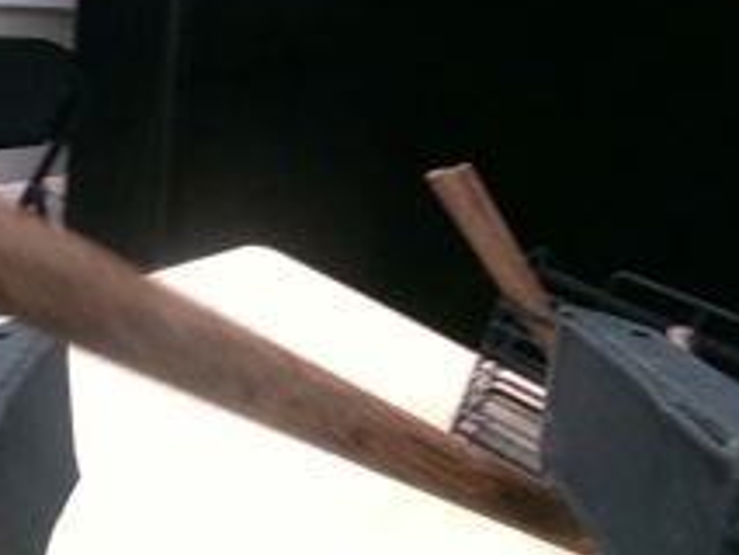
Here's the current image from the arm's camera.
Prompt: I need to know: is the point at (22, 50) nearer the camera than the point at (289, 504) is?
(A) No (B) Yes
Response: (A)

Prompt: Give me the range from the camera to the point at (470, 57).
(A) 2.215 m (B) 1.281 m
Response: (B)

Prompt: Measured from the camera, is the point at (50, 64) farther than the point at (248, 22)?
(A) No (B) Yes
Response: (A)

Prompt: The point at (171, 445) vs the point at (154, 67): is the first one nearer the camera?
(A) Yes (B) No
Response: (A)

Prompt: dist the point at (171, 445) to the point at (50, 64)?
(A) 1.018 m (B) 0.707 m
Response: (B)

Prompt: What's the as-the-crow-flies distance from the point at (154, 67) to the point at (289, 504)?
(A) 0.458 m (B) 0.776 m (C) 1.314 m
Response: (C)

